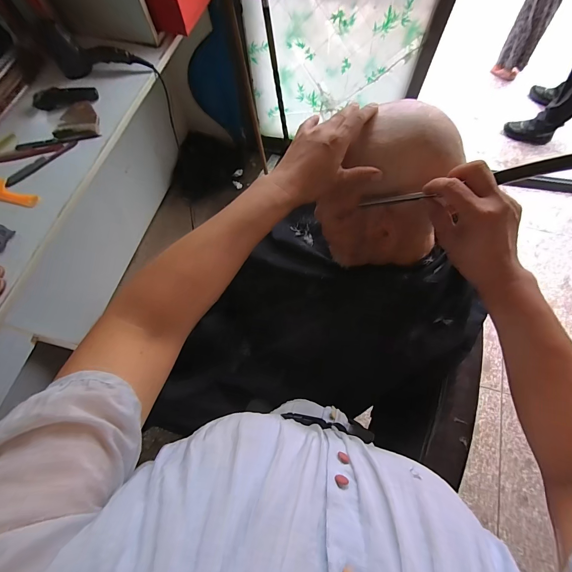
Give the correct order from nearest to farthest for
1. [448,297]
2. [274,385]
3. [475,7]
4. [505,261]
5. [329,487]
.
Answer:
[329,487] → [505,261] → [448,297] → [274,385] → [475,7]

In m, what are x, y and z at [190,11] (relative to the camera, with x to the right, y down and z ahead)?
(-0.288, -0.828, 0.934)

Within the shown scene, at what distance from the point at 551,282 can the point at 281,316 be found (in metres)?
1.546

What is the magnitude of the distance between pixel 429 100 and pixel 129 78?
7.314ft

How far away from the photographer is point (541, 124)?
166.4 cm

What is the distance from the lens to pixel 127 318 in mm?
251

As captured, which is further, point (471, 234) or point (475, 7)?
point (475, 7)

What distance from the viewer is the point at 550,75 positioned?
1765 millimetres

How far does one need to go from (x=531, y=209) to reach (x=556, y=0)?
1107 mm

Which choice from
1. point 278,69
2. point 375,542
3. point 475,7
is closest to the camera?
point 375,542

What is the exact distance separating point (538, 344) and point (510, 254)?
8.7cm

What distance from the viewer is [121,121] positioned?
86.3 cm

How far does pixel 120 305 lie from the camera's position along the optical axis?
25.8cm

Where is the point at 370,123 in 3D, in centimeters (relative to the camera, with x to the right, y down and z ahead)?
(10.0, -19.1, 35.3)

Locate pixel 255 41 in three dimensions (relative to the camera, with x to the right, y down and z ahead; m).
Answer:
(-0.126, -1.015, 1.274)

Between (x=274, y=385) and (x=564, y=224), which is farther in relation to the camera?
(x=564, y=224)

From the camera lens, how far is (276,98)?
1478 mm

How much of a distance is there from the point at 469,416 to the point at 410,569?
364mm

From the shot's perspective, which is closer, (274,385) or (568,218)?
(274,385)

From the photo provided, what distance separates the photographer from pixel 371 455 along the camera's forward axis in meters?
0.255

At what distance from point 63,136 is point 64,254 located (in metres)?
0.540

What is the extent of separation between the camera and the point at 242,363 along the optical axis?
26.92 inches

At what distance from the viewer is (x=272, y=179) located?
1.042 feet
